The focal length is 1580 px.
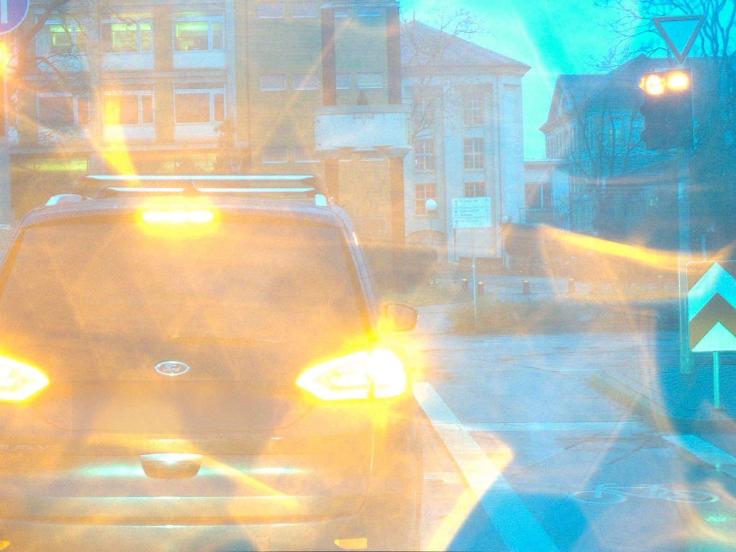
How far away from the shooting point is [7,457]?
5508 millimetres

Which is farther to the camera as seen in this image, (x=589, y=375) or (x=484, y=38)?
(x=484, y=38)

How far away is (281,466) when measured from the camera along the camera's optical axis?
550 cm

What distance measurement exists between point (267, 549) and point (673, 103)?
11787mm

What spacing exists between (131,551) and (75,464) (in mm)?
381

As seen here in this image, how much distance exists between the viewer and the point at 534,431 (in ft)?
43.9

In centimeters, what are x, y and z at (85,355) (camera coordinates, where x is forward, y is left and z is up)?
(549, 99, -28)

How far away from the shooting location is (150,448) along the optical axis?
18.0ft

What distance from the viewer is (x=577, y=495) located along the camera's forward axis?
13261 mm

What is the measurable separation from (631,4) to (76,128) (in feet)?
20.1

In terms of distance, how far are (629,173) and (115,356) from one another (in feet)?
28.0

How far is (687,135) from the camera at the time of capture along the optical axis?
13272mm

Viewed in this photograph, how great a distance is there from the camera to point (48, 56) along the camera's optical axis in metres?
13.4

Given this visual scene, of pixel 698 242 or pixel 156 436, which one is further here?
pixel 698 242

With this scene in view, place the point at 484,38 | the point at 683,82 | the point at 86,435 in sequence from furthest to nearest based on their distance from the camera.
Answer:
the point at 484,38 > the point at 683,82 > the point at 86,435

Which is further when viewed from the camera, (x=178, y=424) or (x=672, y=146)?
(x=672, y=146)

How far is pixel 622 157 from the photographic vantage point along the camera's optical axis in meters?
13.4

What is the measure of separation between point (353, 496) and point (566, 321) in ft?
26.3

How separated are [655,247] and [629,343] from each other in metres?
0.83

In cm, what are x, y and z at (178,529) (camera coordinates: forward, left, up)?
(547, 66, -87)

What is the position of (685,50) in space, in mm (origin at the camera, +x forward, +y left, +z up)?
(16261, -3263, 2302)

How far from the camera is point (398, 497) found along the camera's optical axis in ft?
18.0

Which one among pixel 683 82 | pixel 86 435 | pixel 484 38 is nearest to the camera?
pixel 86 435
